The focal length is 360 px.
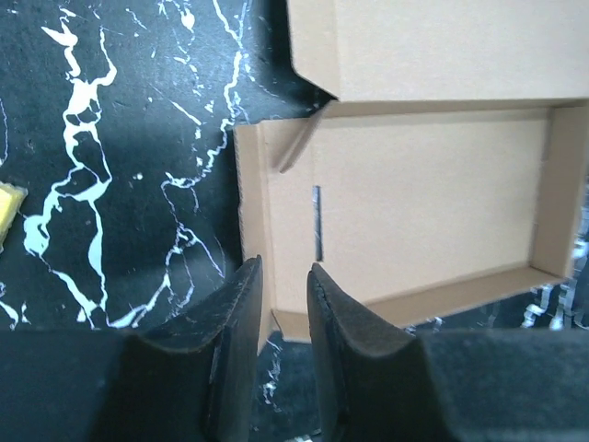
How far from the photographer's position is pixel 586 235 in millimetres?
323

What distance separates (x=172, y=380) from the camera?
47 millimetres

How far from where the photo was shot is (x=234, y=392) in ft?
0.25

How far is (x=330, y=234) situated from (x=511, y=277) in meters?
0.17

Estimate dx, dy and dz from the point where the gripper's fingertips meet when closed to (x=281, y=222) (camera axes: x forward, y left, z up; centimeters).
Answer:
(6.9, 0.2, 1.9)

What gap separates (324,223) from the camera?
9.00 inches

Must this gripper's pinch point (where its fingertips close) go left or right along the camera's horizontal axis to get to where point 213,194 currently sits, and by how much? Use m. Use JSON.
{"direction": "left", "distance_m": 0.040}

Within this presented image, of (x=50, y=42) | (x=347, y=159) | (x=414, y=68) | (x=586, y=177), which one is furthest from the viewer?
(x=586, y=177)

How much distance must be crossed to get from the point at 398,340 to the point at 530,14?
24.8cm

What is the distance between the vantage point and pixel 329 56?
179 millimetres

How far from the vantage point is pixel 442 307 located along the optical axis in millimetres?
256

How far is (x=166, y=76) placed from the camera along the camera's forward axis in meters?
0.18

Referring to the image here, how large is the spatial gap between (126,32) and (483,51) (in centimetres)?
19.5

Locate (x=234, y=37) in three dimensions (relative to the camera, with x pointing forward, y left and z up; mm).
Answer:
(186, 28, 96)

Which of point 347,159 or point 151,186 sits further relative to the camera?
point 347,159

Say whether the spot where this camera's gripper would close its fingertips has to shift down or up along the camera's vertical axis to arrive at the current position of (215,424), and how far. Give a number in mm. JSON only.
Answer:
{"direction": "down", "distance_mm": 19}

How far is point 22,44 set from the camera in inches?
6.22

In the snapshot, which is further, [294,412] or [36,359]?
[294,412]

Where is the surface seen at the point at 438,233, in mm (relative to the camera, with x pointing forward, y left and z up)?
(262, -110, -7)

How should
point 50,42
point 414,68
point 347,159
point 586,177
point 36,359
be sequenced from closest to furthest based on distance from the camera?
1. point 36,359
2. point 50,42
3. point 414,68
4. point 347,159
5. point 586,177

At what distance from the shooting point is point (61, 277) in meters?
0.19

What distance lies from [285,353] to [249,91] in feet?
0.56

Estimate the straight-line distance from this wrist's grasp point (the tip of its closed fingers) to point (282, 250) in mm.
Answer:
74

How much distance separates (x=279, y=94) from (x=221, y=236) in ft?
0.28

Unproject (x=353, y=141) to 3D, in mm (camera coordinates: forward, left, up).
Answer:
(221, -40, 50)

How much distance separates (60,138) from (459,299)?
0.27 m

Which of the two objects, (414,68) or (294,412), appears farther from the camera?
(294,412)
